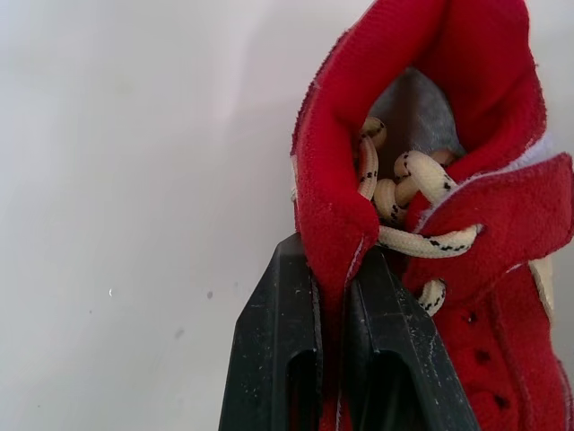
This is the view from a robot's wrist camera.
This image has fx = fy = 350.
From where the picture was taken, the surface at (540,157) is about 7.7cm away.
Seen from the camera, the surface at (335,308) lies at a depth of 6.8cm.
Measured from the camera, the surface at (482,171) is 7.6cm away.
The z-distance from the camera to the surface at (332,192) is 6.6cm.
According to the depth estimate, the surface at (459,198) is 7.4cm from the camera.
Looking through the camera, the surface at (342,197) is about 6.6cm away.
